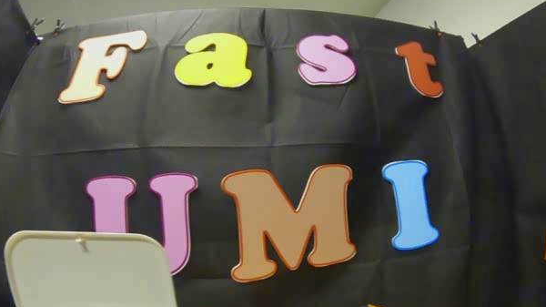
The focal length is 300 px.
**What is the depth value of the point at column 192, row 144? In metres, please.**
Approx. 0.727 m.

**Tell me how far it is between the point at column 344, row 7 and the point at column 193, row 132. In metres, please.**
Approx. 1.808 m.

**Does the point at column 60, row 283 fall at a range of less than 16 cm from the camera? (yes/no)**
No.

